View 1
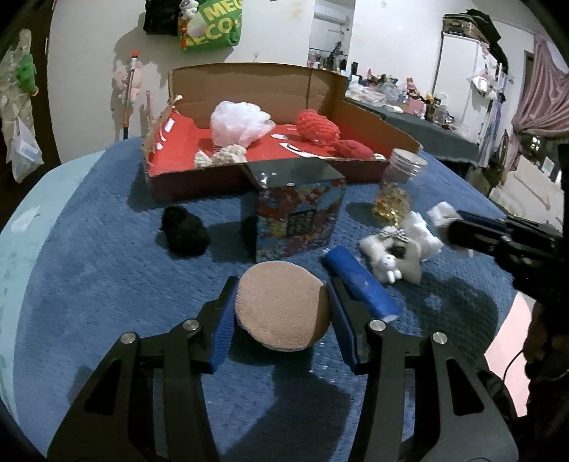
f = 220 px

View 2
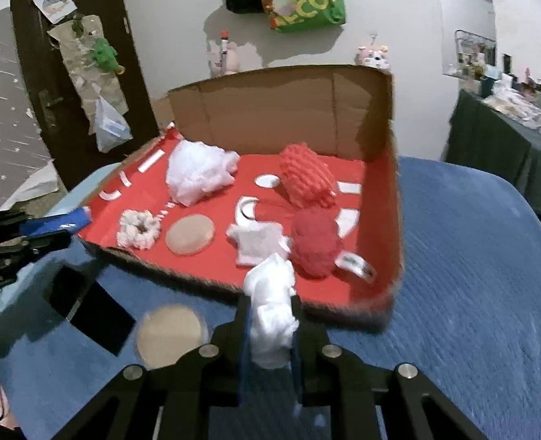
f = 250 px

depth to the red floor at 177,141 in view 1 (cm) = 27.8
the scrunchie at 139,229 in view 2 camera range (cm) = 26.1
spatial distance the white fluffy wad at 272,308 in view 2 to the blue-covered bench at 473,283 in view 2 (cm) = 19.4
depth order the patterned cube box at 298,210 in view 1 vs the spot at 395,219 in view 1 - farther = spot at 395,219 in view 1
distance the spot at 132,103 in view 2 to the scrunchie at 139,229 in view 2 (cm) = 151.0
